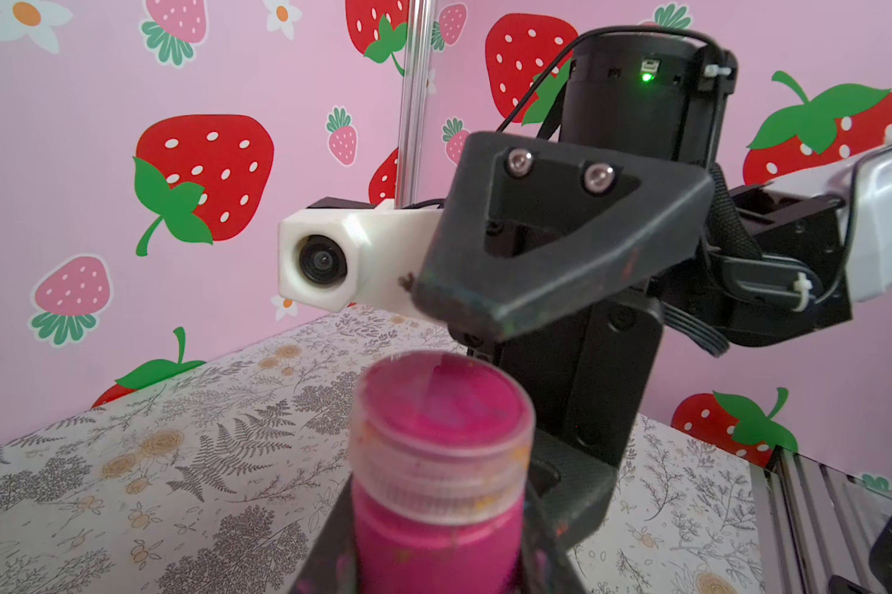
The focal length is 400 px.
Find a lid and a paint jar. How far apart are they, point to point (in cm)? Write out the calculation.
Lid: pixel (430, 441), depth ≈ 6.5 cm
Paint jar: pixel (430, 530), depth ≈ 6.5 cm
Offset in the image plane ≈ 1.4 cm
Depth offset = 6.5 − 6.5 = 0.0 cm
Distance = √(offset in the image plane² + depth offset²) = √(1.4² + 0.0²) = 1.4 cm
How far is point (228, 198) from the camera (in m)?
0.586
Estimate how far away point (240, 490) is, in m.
0.427
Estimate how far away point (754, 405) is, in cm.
60.2
